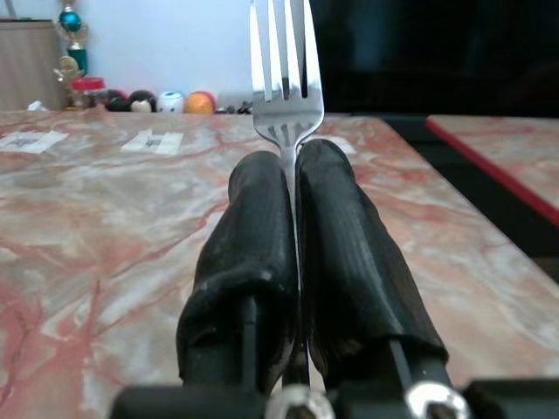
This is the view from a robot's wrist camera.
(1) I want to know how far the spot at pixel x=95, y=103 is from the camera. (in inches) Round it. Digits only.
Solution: 47
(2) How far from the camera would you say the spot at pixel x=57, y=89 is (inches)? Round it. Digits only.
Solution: 49
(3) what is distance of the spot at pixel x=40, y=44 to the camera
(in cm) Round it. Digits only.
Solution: 117
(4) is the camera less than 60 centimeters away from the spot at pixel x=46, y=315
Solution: yes
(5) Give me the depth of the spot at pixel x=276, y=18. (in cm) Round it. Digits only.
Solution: 12
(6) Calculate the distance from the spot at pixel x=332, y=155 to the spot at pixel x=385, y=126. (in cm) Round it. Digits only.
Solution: 74
